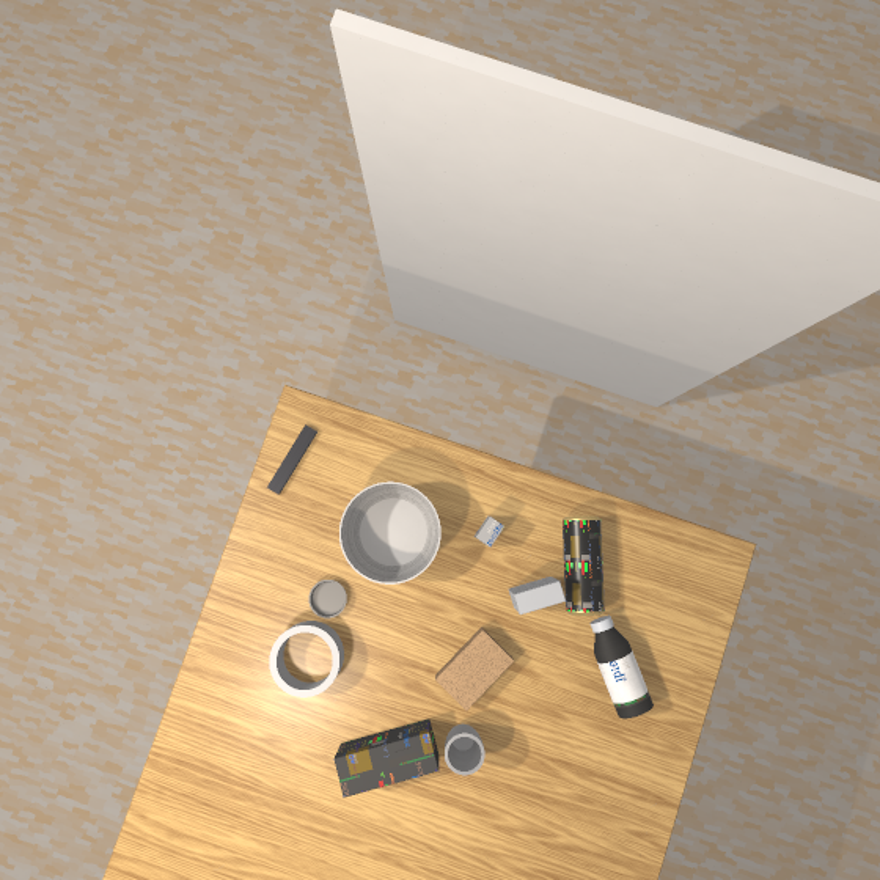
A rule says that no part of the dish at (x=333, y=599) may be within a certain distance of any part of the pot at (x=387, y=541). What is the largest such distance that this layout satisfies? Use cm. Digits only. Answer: 4.5
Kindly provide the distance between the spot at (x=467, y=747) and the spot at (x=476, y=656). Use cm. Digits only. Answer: 13.0
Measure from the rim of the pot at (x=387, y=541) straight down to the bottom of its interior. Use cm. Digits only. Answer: 7.9
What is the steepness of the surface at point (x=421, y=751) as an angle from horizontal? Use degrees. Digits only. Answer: 0
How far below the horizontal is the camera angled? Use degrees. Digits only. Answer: 84
